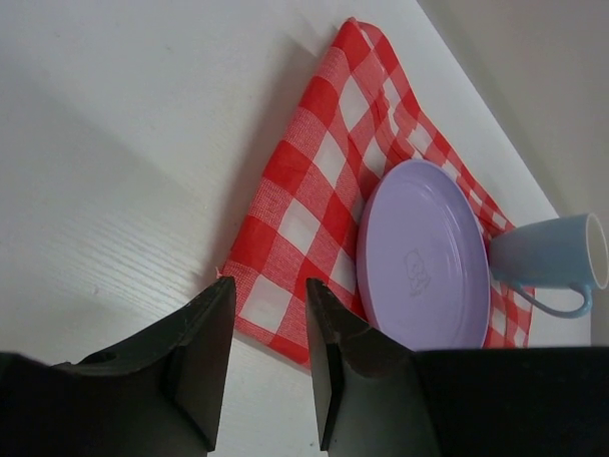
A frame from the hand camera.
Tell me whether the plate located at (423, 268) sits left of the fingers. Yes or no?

no

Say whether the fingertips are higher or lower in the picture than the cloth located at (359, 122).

lower

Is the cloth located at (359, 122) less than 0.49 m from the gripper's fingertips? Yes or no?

yes

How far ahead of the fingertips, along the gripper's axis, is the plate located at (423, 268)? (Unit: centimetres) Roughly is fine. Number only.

13

